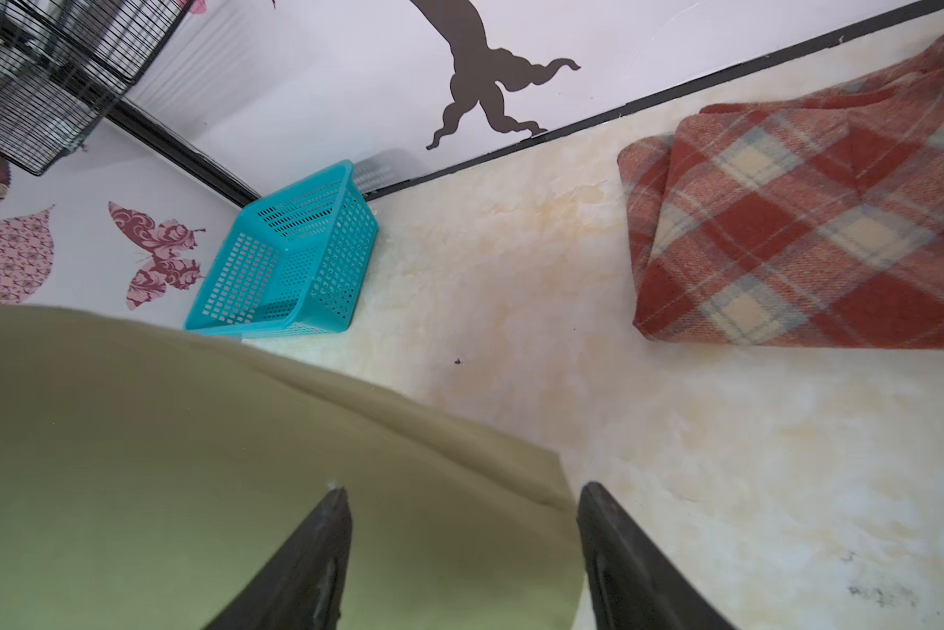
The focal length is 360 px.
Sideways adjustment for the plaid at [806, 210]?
Right: 0.254m.

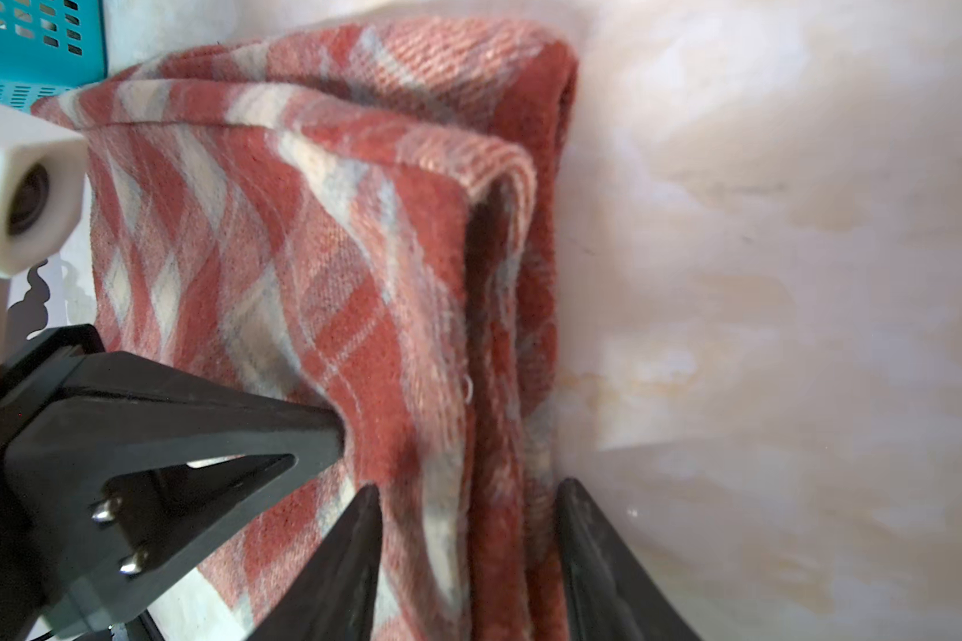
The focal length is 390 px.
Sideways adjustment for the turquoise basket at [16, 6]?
Left: 0.312m.

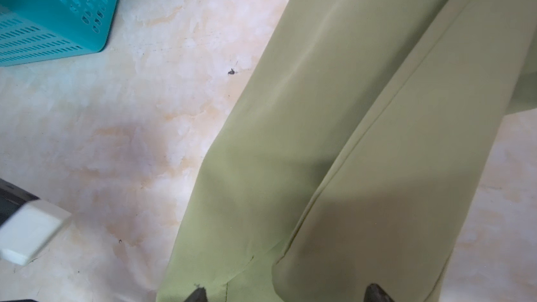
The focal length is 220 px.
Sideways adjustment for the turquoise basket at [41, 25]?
Left: 0.272m.

